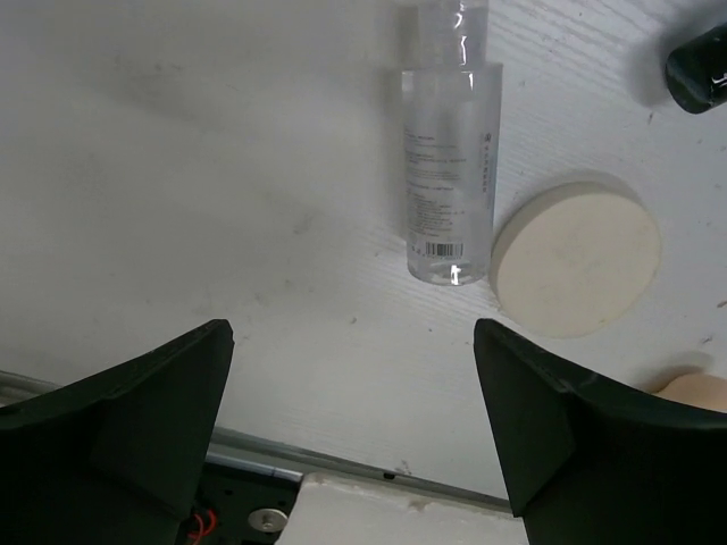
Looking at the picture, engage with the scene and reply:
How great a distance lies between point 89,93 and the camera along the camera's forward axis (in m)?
0.199

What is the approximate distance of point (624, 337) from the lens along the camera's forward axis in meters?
0.273

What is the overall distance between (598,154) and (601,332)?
112 millimetres

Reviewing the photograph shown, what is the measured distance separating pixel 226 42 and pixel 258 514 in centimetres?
32.9

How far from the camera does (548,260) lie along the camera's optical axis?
24.0 cm

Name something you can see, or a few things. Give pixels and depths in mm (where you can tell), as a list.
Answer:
- clear bottle [452,169]
- metal rail [342,463]: 324 mm
- round cream puff [576,256]: 239 mm

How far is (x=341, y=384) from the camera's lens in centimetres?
28.6

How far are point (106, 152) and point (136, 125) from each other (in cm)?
2.2

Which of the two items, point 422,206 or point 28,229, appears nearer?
point 422,206

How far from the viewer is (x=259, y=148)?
0.212 metres

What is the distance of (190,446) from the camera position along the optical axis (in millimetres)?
115

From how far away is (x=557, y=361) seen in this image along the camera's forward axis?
102mm

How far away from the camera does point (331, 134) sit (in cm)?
21.0

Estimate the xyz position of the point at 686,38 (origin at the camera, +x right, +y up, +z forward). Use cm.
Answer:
(14.0, 10.6, 19.3)

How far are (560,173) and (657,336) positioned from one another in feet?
0.433

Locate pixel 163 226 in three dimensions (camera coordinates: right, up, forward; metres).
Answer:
(-0.106, 0.027, 0.231)

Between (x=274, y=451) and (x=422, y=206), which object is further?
(x=274, y=451)
